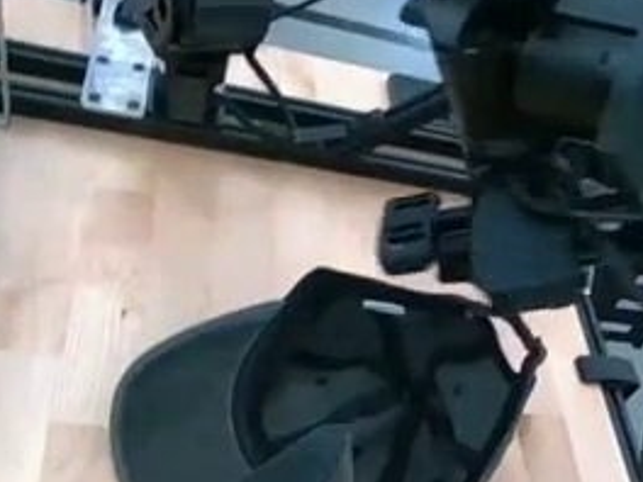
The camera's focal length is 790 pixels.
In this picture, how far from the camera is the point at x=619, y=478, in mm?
Somewhere near 585 mm.
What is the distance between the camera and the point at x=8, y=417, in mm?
Depth: 503 mm.
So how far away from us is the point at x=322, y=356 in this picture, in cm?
Maybe 54.1 cm.
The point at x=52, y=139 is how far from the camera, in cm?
About 68.7 cm.
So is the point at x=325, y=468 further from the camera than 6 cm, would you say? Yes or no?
Yes
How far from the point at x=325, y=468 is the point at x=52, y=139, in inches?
It's about 25.5 in.
